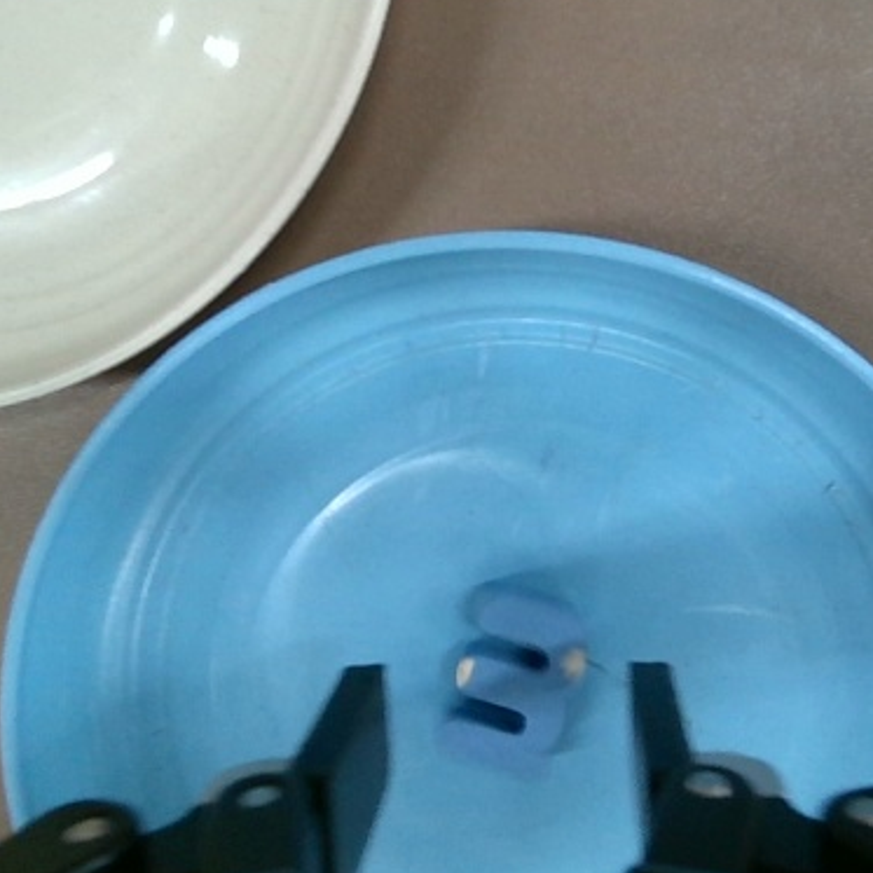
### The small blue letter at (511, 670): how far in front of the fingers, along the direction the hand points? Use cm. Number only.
1.9

